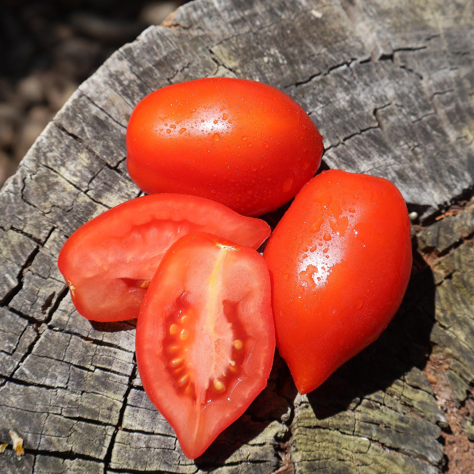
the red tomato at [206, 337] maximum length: 7.3 centimetres
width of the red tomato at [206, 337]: 4.5 centimetres
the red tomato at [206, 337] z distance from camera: 21.3 centimetres
